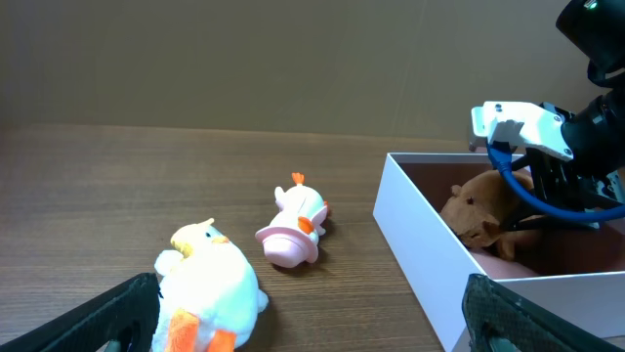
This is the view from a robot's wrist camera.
1. Along the approach vector, what's the offset from the TCP to the plush at [482, 201]? Report lengths in centimeters. Number only.
22.5
2. how far ahead along the gripper direction is the small duck at [289, 238]
Report lengths in centimeters. Number only.
17.4
3. What's the left-right separation from the fingertips to the plush at [482, 201]? Report lengths in centimeters. Number only. Use signs: + is left.
-18.3
